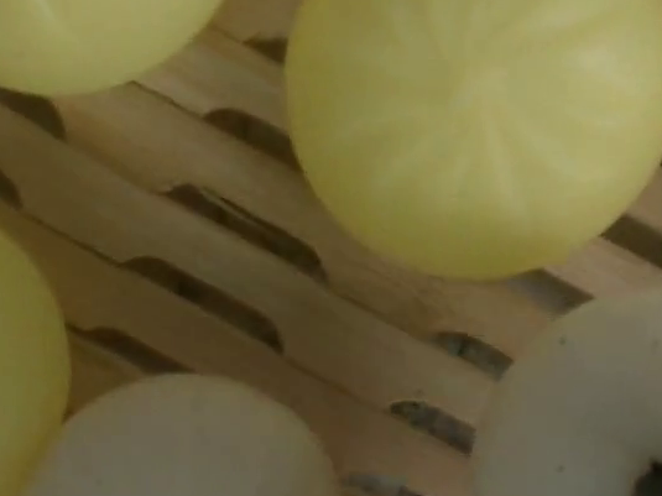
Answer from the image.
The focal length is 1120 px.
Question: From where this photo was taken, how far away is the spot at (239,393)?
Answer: 17.0 cm

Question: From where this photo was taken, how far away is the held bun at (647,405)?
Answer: 11.3 cm

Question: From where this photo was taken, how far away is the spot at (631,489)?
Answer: 11.1 cm

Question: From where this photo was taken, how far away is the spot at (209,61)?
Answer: 18.6 cm

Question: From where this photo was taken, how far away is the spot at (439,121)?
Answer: 15.1 cm

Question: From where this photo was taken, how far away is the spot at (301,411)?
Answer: 18.8 cm

